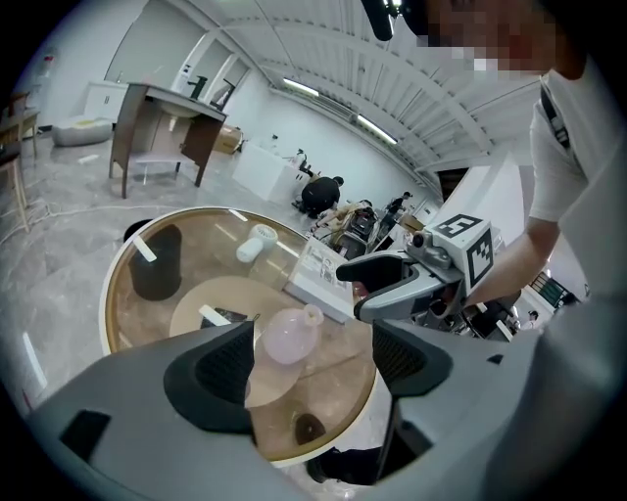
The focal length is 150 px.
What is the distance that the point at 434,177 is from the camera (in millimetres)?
3319

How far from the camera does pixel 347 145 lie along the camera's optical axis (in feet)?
12.783

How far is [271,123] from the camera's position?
13.000ft

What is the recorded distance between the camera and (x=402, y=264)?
0.600ft

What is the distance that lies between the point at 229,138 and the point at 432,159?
517.2 centimetres

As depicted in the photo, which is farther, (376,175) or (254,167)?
(376,175)

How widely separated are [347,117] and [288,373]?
5.459 meters

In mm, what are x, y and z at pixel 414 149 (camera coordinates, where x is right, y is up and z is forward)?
(2687, 2711, 3012)

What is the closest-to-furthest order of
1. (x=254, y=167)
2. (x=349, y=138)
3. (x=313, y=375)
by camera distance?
(x=313, y=375), (x=254, y=167), (x=349, y=138)

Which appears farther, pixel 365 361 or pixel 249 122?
pixel 249 122

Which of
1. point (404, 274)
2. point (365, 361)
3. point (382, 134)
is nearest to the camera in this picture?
point (404, 274)

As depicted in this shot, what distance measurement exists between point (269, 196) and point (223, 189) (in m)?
0.637

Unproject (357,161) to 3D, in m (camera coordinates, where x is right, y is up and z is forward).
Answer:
(1.330, 2.736, 4.038)

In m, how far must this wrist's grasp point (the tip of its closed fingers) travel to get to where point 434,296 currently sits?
0.121

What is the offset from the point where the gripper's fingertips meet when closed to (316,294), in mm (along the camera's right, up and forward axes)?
(-1, -39, 199)

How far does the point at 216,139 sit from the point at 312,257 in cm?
153.3

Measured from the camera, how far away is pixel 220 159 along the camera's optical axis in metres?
2.491

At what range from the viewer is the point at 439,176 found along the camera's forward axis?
9.911ft

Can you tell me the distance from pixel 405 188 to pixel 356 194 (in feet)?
5.306

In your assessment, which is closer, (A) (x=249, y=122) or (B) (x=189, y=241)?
(B) (x=189, y=241)

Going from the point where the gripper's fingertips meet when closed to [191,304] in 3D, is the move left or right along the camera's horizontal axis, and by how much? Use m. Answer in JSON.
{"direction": "left", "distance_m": 0.381}

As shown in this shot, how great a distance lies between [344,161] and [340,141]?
665 millimetres

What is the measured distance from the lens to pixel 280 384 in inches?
14.11

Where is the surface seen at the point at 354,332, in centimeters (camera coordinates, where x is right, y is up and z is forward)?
(29.8, -60.1, 98.9)

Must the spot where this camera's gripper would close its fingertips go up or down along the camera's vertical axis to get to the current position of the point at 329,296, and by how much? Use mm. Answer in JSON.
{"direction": "down", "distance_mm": 52}

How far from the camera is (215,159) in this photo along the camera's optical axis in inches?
87.91

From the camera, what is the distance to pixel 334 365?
69.8cm
